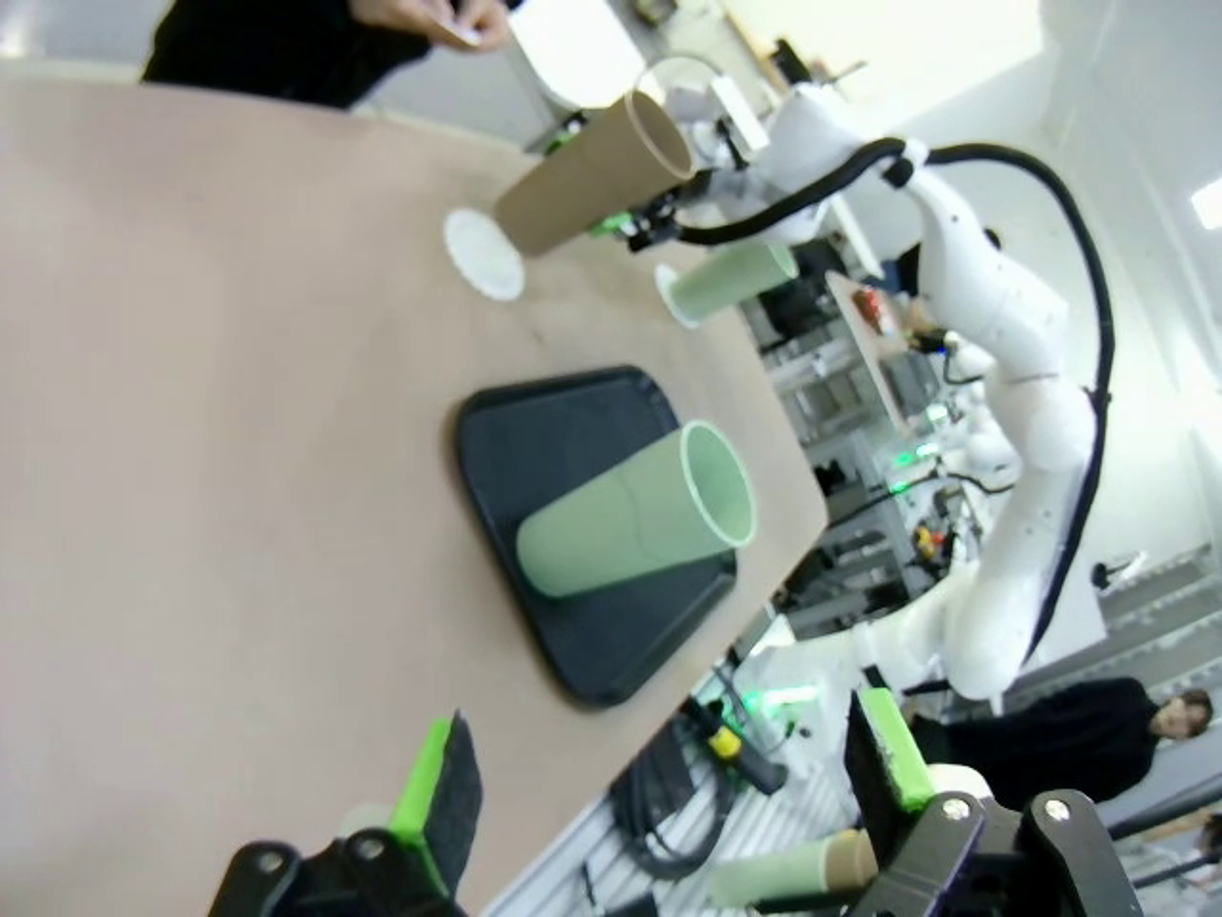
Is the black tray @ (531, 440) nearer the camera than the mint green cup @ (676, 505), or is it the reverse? The mint green cup.
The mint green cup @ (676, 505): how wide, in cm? 7.3 cm.
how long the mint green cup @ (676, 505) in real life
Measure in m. 0.173 m.
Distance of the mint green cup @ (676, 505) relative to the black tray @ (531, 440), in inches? 7.6 in.
